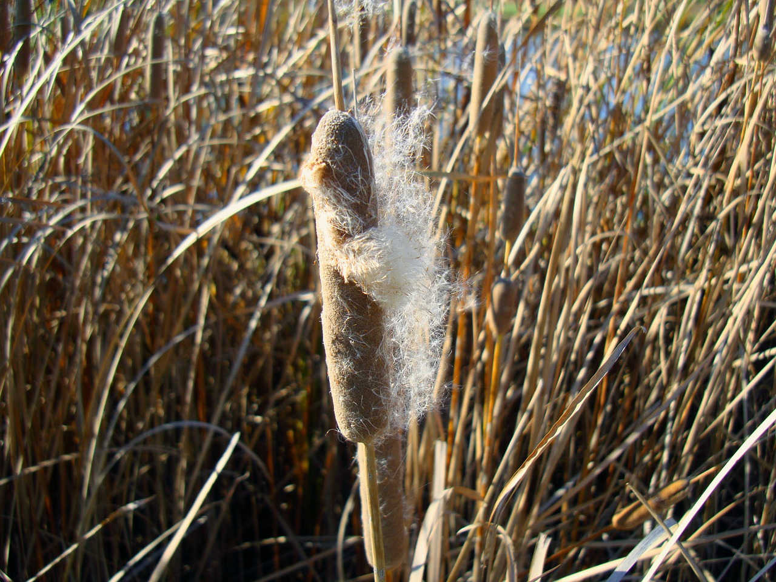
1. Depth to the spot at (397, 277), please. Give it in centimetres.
approx. 30.9 centimetres
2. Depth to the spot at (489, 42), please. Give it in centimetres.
approx. 42.1 centimetres
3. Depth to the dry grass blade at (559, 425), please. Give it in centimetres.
approx. 35.7 centimetres
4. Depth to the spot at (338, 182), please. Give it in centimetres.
approx. 29.1 centimetres
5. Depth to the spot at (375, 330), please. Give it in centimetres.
approx. 31.8 centimetres
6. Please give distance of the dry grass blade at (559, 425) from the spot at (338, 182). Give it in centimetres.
approx. 16.4 centimetres
